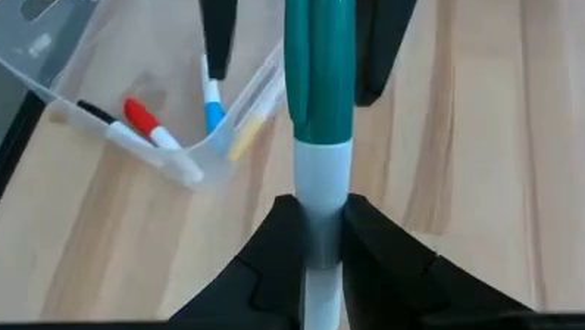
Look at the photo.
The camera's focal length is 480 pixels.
Operator: Does the spot at column 30, row 21 or the spot at column 58, row 296 sit farther from the camera?
Robot: The spot at column 30, row 21
Operator: Depth reading at the spot at column 152, row 72?
Robot: Around 38.7 centimeters
Operator: Judging from the image, how far is the spot at column 75, row 257 from the spot at column 11, row 183?
Robot: Around 8.2 centimeters
Operator: Would the spot at column 11, row 183 be more than 60 centimeters from the camera in this shot?
Robot: No
Operator: Verify: the spot at column 476, row 56 has smaller depth from the camera than the spot at column 75, row 257.
Robot: No
Operator: Give the 3D distance separating the spot at column 476, row 56 and the spot at column 58, row 296.
Robot: Around 35.3 centimeters
Operator: Could you work out the distance between the spot at column 30, row 21 and the spot at column 152, row 72?
Robot: Around 9.9 centimeters
